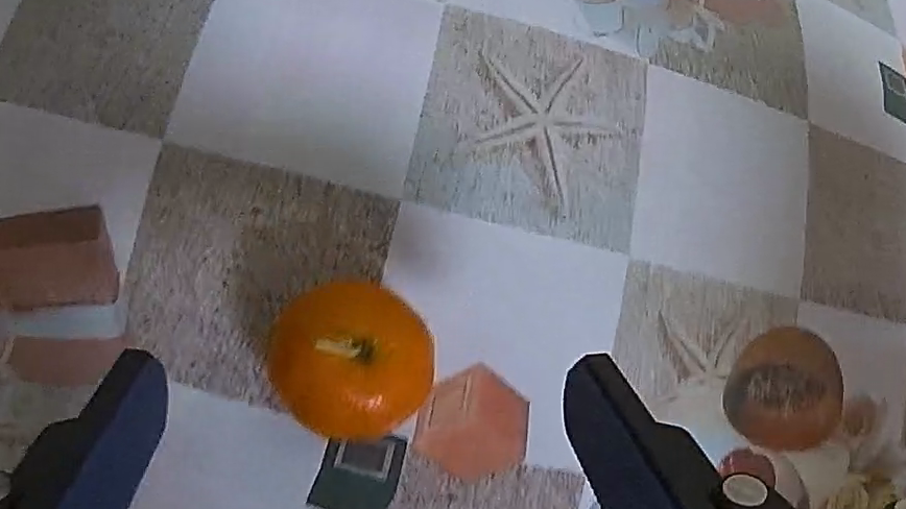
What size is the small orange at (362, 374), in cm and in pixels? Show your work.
True span ≈ 3.6 cm
Edges: (303, 294), (398, 422)
Span in pixels = √((398 − 303)² + (422 − 294)²) = 159 px
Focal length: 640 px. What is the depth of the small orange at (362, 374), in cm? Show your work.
Distance = focal length × true span / span in pixels = 640 × 3.6 / 159 = 14.5 cm
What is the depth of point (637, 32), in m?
0.189
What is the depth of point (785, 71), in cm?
19.0
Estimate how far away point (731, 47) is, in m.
0.191
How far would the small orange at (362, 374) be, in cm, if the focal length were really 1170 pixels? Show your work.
Distance = focal length × true span / span in pixels = 1170 × 3.6 / 159 = 26.5 cm
